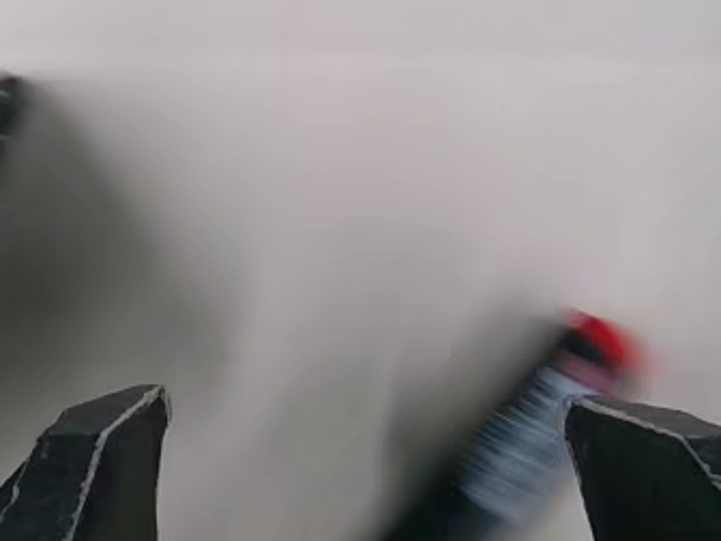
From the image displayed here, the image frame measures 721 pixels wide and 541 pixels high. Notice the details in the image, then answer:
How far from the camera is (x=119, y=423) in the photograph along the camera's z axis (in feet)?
0.260

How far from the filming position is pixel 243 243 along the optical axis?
18.6 cm

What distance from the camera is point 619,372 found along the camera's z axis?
0.508 ft

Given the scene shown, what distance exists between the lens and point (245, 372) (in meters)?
0.170

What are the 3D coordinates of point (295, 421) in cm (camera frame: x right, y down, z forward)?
(-1.3, 3.0, 16.5)

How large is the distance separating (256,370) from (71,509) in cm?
10.5

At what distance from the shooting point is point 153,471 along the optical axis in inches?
3.67

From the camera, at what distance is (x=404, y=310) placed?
0.570ft

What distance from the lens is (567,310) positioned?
0.169m

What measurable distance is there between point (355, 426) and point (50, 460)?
0.097m

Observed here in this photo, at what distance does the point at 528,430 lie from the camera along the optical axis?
0.150 metres

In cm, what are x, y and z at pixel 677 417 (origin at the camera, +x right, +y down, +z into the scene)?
(3.2, 1.5, 8.8)

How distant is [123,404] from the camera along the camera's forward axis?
0.090m

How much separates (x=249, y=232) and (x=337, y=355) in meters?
0.036

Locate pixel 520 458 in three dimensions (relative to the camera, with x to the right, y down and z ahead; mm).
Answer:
(28, 33, 148)

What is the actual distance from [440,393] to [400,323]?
0.017m
